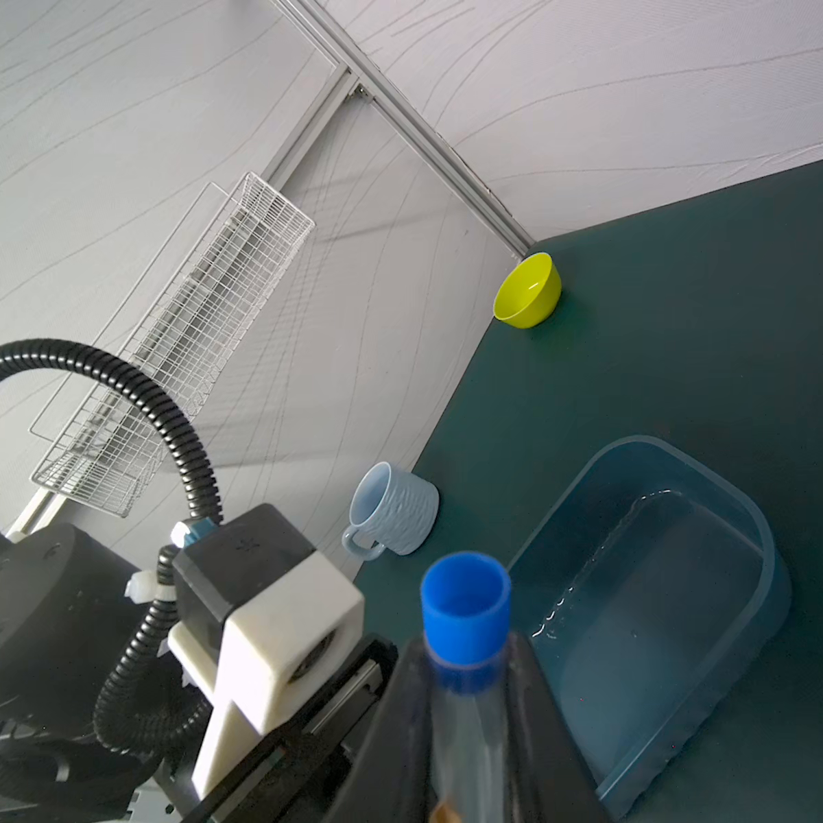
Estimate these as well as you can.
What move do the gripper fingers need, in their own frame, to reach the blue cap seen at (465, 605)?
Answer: 0.1 centimeters right, 2.2 centimeters up, 0.5 centimeters back.
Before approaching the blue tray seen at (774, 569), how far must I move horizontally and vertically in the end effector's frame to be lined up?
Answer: 17.5 centimeters right, 10.5 centimeters down.
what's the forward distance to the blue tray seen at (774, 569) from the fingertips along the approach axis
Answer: 13.1 centimeters.
